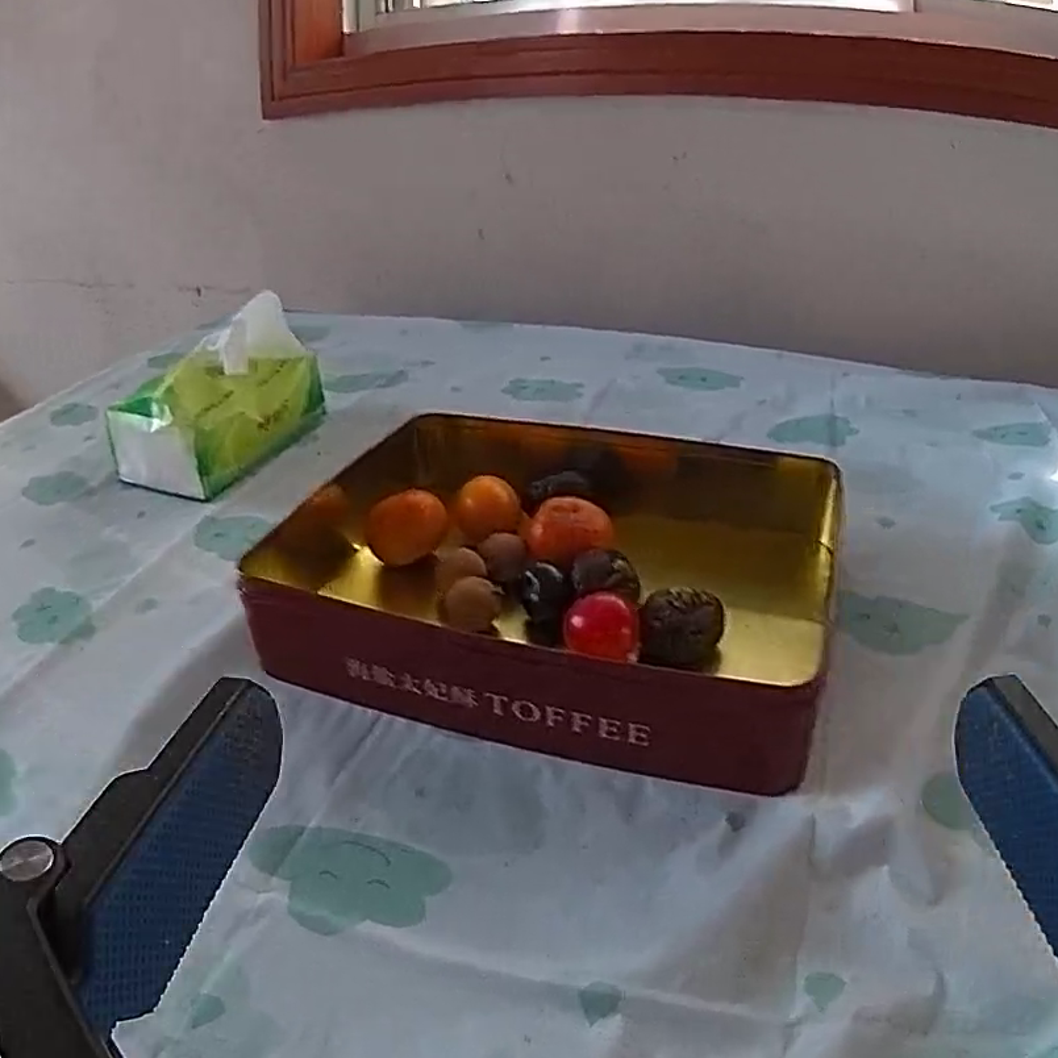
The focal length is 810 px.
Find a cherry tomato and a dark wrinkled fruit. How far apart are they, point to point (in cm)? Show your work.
Cherry tomato: pixel (598, 621), depth ≈ 32.4 cm
Dark wrinkled fruit: pixel (678, 621), depth ≈ 32.9 cm
Offset in the image plane ≈ 3.3 cm
Depth offset = 32.9 - 32.4 = 0.5 cm
Distance = √(offset in the image plane² + depth offset²) = √(3.3² + 0.5²) = 3.3 cm
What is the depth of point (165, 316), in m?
1.156
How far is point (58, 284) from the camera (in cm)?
125.8
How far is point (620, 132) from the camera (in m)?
0.782
